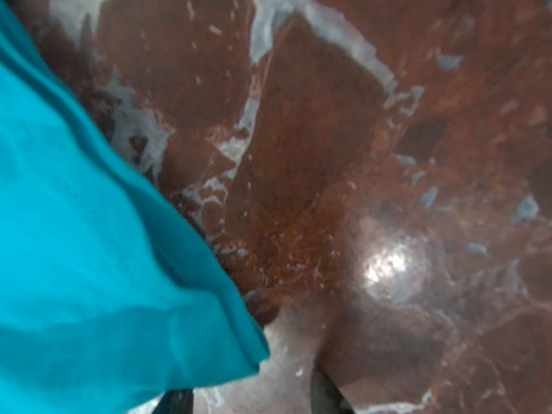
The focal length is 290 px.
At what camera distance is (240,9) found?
0.225 ft

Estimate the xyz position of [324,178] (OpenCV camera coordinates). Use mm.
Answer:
(12, -7, 79)

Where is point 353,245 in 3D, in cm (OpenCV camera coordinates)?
(2.1, 1.0, 8.3)

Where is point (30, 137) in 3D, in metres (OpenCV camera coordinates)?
(-0.065, -0.017, 0.071)

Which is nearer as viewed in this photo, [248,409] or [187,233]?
[187,233]

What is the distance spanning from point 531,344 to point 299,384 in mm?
70

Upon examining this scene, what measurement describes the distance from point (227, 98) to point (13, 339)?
10.3cm

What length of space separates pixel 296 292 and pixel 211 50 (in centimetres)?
6.6

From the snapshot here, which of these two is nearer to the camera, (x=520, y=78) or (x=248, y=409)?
(x=520, y=78)

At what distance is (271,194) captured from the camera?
8.0 centimetres

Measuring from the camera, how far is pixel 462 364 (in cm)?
9.3

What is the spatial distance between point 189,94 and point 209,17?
0.017m

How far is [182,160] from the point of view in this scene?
7.8cm

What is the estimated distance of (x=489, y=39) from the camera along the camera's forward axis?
0.229 ft

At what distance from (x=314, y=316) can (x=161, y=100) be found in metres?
0.073

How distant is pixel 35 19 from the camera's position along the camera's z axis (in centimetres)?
6.9

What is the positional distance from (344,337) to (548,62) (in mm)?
81

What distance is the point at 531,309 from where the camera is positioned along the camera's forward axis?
0.285ft

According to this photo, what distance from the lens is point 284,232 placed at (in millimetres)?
83

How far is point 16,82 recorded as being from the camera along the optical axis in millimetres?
67
